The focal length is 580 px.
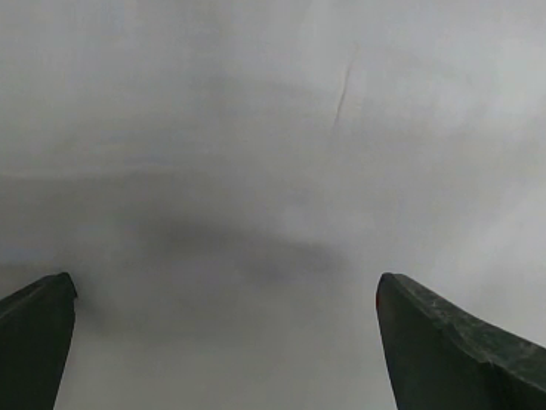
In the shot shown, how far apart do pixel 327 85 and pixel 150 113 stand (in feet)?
0.155

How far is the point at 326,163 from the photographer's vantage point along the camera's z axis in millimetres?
162

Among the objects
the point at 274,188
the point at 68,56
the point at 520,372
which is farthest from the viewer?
the point at 274,188

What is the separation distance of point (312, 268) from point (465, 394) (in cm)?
8.0

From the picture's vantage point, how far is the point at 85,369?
159mm

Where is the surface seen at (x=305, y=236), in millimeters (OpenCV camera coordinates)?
(9, 9, 167)

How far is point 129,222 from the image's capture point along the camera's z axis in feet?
0.493

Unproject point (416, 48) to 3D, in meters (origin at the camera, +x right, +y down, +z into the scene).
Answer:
(0.039, -0.042, 0.159)

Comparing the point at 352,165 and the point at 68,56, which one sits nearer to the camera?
the point at 68,56

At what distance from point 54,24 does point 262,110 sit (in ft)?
0.178

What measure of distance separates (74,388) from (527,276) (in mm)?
148

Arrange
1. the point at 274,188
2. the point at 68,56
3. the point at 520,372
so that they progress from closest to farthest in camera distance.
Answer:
the point at 520,372 → the point at 68,56 → the point at 274,188

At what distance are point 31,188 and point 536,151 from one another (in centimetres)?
14.7

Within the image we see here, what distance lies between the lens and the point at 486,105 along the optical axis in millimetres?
171

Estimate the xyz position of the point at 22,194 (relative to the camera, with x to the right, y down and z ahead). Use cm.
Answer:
(-6.2, -0.3, 14.0)

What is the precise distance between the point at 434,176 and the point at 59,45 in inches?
4.29

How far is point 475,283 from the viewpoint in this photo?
0.190 metres

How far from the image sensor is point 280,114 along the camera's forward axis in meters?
0.154

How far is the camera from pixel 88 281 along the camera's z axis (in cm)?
15.2

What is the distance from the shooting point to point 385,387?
0.193m

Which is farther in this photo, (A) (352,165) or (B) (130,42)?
(A) (352,165)

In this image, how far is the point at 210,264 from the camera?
0.161 m

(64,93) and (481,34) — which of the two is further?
(481,34)
